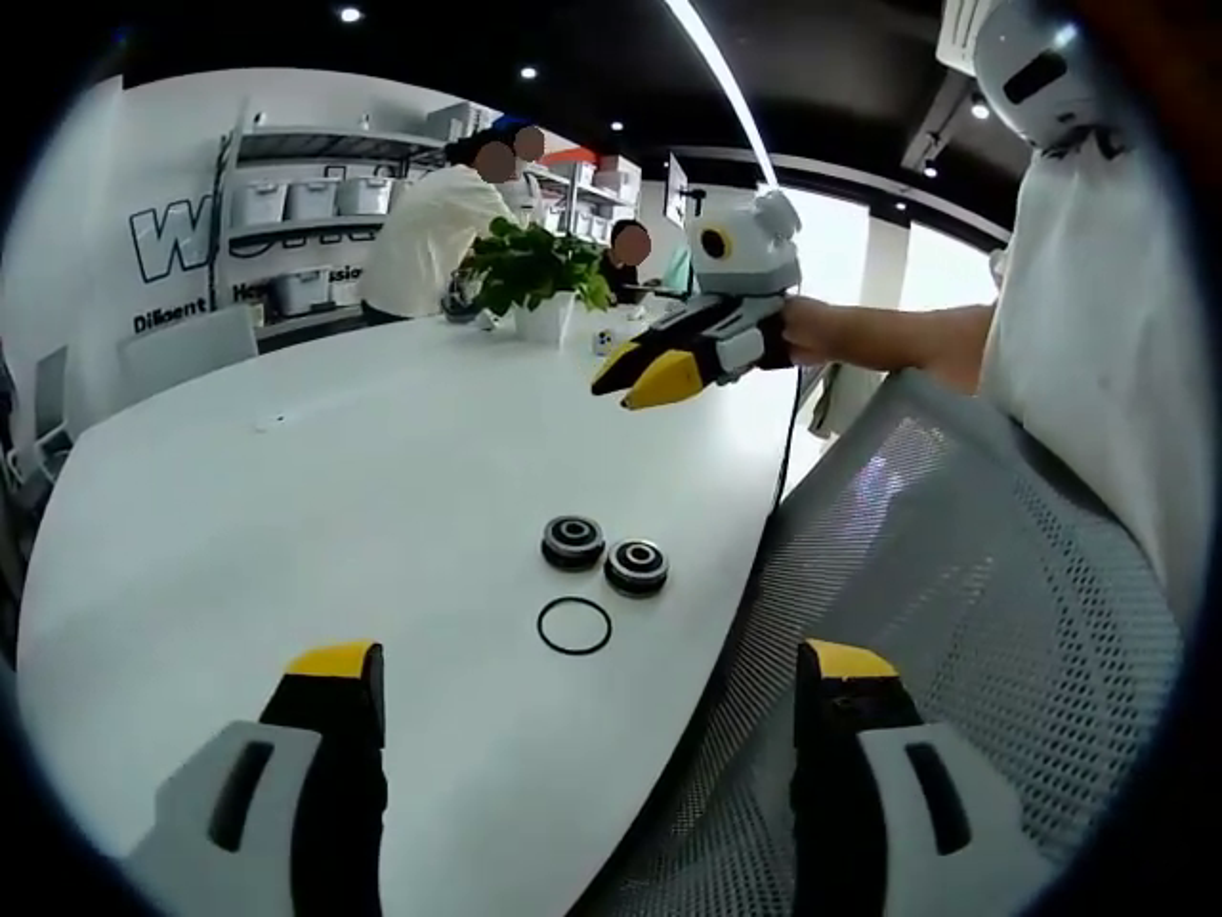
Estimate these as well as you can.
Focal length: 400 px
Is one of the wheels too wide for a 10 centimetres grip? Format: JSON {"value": false}
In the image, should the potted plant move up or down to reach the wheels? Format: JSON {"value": "down"}
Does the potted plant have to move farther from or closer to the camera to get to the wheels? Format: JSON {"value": "closer"}
